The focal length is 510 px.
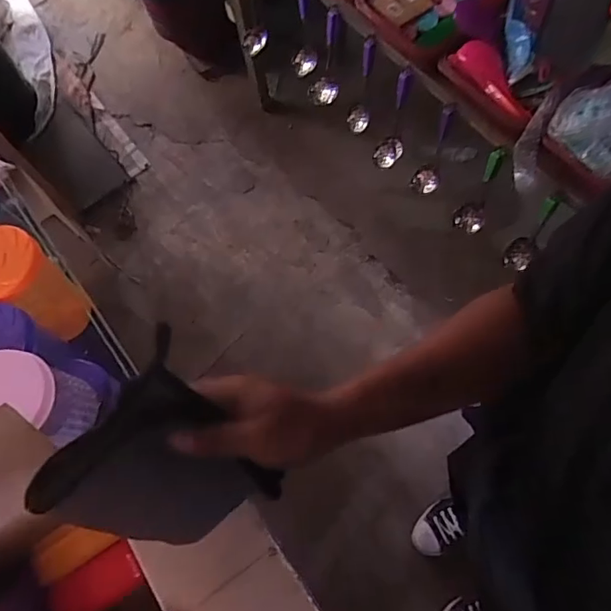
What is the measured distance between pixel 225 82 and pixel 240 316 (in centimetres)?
95.4

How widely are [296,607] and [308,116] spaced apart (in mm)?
1626

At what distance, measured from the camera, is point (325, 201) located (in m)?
1.736

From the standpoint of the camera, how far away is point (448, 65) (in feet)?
2.985

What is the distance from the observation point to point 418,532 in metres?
1.268

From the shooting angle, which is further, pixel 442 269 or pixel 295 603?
pixel 442 269

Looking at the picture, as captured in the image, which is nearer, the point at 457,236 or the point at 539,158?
the point at 539,158

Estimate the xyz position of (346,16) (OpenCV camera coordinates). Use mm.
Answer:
(92, -651, 1158)

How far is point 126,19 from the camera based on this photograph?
198.9 cm

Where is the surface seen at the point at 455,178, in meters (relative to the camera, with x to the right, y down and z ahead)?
(0.480, -0.408, 1.648)

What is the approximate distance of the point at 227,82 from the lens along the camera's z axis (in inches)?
75.29

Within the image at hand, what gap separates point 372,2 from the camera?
1.001 m

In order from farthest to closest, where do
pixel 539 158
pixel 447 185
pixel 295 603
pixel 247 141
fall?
pixel 247 141 > pixel 447 185 > pixel 539 158 > pixel 295 603

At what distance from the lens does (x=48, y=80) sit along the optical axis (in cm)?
197.9

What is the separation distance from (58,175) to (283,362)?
95.5cm

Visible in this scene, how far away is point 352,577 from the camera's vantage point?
1274 millimetres

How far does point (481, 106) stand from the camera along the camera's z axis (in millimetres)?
921

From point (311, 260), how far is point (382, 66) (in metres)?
0.618

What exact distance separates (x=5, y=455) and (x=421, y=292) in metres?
1.236

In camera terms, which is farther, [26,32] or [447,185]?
[26,32]

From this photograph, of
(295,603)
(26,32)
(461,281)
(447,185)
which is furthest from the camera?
(26,32)

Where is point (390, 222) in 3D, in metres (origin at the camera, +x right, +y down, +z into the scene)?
(0.283, -0.279, 1.718)

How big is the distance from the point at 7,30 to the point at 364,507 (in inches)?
90.34
